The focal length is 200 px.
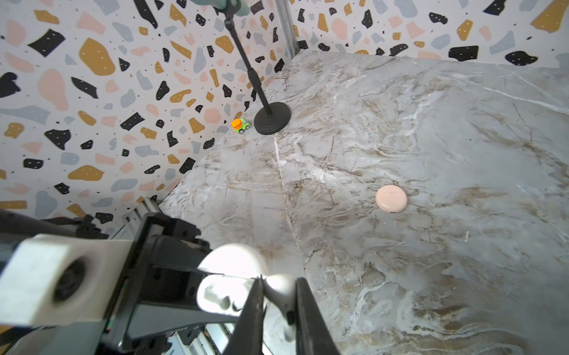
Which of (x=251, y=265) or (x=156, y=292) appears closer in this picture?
(x=251, y=265)

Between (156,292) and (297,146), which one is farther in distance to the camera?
(297,146)

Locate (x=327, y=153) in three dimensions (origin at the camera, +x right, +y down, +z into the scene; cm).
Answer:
(11.0, -4.9, 47.0)

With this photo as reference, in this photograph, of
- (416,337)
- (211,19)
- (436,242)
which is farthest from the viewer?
(211,19)

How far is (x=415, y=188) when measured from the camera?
14.30 inches

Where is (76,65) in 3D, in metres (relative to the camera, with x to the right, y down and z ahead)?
(-0.430, -0.219, 0.420)

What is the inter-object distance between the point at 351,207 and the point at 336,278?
0.124m

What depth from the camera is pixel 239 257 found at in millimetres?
128

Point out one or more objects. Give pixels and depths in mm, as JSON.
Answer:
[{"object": "earbud", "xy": [279, 295], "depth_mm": 84}]

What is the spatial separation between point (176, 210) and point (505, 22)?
2.788 ft

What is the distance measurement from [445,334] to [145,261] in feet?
1.180

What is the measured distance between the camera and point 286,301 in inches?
3.24

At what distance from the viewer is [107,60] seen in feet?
1.479

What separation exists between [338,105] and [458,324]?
1.512 feet

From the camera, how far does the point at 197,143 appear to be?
26.25 inches

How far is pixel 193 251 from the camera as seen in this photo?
0.511 ft

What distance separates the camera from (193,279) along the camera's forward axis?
0.191 meters

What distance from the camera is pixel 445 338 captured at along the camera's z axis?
0.256 metres
